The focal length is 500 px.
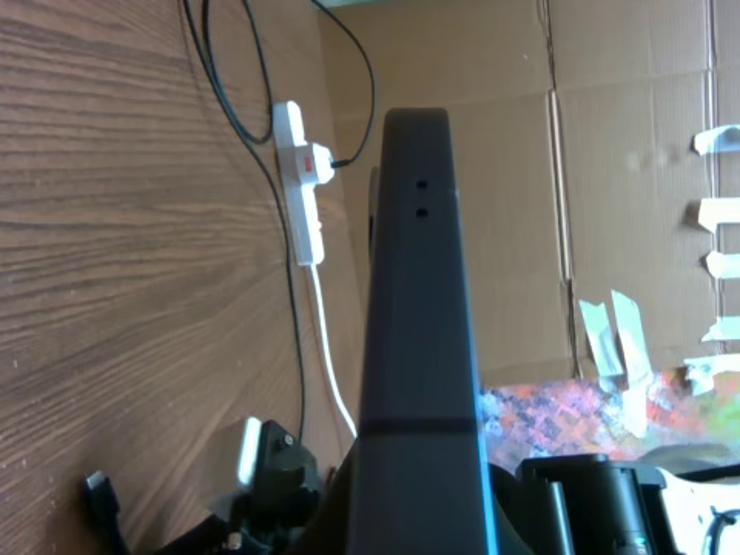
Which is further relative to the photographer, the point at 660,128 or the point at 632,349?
the point at 632,349

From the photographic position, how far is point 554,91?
97.3cm

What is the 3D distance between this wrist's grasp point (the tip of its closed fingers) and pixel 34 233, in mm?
237

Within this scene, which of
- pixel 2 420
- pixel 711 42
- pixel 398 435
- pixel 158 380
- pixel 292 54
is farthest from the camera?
pixel 711 42

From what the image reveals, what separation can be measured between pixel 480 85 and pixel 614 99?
27.2 centimetres

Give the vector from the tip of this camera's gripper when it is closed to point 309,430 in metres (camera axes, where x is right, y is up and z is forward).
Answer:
(-0.081, -0.154, 0.526)

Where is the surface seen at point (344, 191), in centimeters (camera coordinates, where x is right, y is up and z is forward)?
(-5.0, 17.6, 104.0)

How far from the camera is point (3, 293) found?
0.233m

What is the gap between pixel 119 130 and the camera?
0.327m

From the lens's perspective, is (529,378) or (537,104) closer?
(537,104)

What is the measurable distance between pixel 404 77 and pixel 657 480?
0.883m

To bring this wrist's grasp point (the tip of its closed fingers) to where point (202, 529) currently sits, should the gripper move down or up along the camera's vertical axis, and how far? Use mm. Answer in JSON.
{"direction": "down", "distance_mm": 110}

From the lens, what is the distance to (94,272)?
29.1cm

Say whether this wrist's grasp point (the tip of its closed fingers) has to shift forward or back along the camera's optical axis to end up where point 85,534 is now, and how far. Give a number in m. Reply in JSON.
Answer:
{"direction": "forward", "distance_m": 0.165}

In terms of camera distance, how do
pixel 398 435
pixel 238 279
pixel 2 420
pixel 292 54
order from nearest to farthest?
pixel 398 435 < pixel 2 420 < pixel 238 279 < pixel 292 54

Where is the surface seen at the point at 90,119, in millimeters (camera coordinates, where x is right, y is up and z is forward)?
(-160, 91, 303)

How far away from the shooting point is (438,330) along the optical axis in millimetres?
76

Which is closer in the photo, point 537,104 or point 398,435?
point 398,435

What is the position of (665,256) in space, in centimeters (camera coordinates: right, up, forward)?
(62.3, 4.4, 100.1)

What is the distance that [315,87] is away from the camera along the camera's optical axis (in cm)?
89.2

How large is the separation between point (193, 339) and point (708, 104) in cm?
106.3

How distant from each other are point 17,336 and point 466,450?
0.791 ft

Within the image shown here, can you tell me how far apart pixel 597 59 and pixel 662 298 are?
0.513 m

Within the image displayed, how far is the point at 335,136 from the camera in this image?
1013mm

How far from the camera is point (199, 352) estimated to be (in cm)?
39.0

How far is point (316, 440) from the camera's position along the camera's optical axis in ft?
2.114

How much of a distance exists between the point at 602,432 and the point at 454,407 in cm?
118.6
